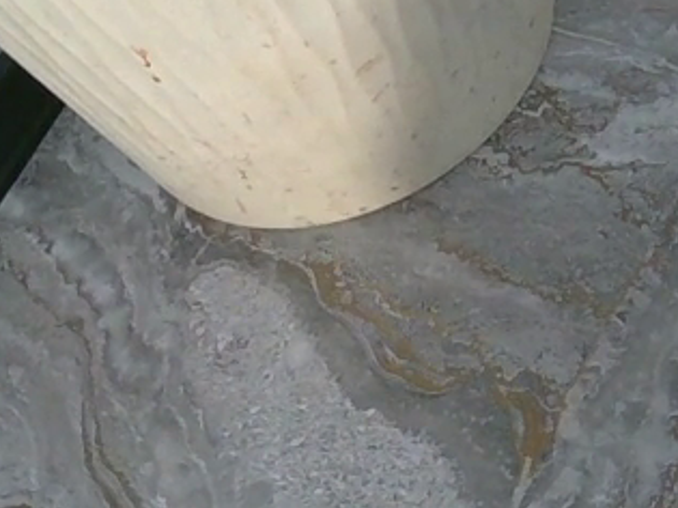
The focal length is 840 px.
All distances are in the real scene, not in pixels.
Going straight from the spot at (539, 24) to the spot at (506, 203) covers 7.6 cm.
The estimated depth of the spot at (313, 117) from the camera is 28.2 cm.
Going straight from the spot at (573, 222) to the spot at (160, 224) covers 18.6 cm.
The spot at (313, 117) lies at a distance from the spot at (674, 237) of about 13.6 cm.
